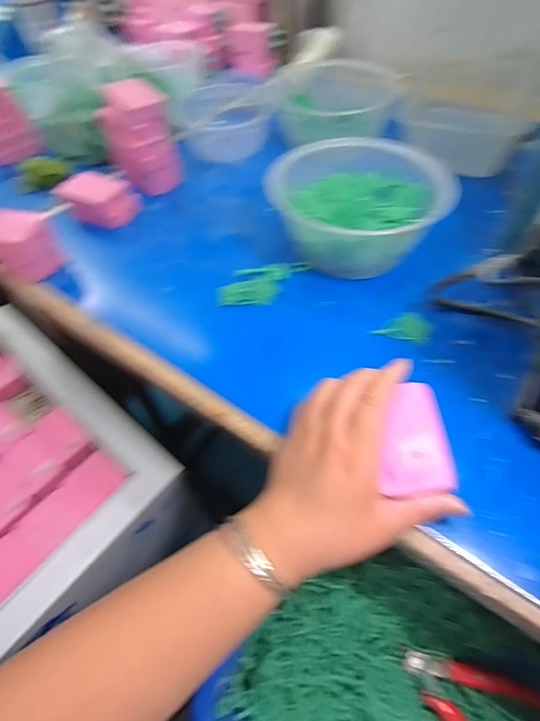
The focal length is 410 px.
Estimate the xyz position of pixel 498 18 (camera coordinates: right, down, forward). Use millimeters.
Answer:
(340, -509, 559)

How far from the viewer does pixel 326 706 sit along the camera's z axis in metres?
0.321

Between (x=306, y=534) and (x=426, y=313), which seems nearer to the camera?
(x=306, y=534)

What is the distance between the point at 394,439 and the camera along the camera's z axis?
26.8 cm

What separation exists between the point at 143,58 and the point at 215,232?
44.4cm

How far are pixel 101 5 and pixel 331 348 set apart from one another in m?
0.986

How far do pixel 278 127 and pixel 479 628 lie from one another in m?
0.591

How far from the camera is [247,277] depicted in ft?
1.342

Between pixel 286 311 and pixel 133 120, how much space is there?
0.279 metres

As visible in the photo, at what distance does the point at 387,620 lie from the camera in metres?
0.346

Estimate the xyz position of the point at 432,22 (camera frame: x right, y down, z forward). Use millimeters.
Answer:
(265, -553, 616)

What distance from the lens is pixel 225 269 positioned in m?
0.416

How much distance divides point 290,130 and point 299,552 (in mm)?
514

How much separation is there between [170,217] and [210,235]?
66mm

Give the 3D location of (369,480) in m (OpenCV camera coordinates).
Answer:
(0.061, 0.072, 0.254)

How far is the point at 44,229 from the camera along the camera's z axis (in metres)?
0.411

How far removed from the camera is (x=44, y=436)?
0.515m

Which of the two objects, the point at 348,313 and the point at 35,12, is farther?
the point at 35,12

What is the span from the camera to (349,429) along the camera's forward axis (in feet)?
0.841

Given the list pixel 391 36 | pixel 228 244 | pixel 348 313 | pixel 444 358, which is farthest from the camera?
pixel 391 36

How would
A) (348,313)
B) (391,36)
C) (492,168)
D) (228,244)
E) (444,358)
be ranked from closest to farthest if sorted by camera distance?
(444,358)
(348,313)
(228,244)
(492,168)
(391,36)

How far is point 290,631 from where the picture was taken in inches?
13.84
